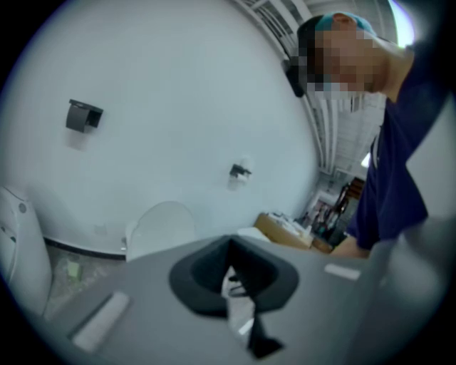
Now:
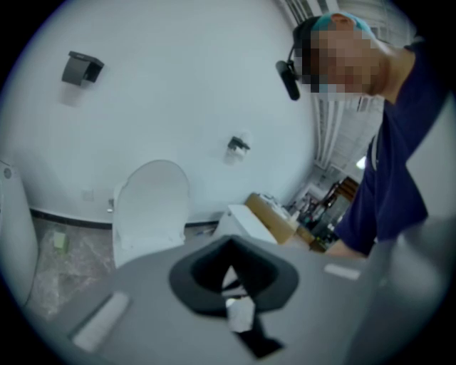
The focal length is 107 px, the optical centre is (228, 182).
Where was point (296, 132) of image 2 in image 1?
[295, 146]
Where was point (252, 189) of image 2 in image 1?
[260, 209]
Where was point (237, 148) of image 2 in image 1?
[239, 175]
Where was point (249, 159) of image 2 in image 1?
[252, 182]
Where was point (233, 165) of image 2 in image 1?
[237, 191]
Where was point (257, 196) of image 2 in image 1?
[266, 216]
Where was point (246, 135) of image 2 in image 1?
[246, 160]
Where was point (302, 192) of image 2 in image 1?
[313, 200]
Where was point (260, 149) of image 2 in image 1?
[262, 171]
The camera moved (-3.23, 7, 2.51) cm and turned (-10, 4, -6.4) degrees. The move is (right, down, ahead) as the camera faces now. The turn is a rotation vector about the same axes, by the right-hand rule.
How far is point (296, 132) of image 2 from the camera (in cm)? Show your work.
Same point in image 1: (295, 146)
Lens distortion: too large to triangulate
Estimated depth ≈ 144.2 cm
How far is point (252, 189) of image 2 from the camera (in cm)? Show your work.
Same point in image 1: (260, 209)
Lens distortion: small
Without the rotation = (260, 209) rotated by (10, -4, 6.4) degrees = (249, 192)
Parallax in x = 249 - 252 = -3 px, too small to triangulate
Estimated depth ≈ 154.8 cm
